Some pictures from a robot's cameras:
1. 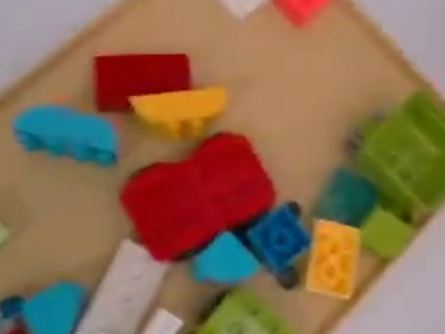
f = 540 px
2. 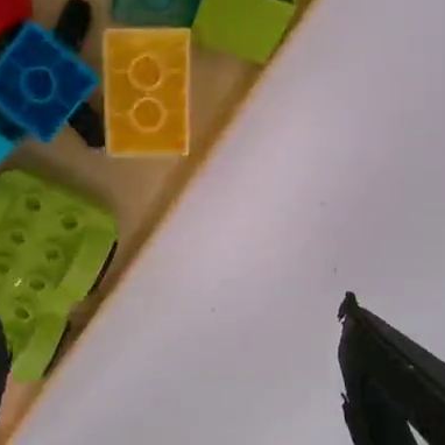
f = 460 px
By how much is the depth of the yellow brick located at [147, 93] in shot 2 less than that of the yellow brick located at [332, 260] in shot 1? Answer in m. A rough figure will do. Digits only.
0.18
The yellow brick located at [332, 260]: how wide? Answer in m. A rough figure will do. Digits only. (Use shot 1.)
0.03
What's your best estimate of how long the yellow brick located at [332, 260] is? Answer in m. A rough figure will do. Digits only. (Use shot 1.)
0.05
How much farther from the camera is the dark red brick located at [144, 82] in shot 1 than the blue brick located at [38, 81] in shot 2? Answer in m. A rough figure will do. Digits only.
0.18
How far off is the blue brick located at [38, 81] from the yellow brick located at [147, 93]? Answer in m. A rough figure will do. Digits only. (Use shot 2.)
0.04
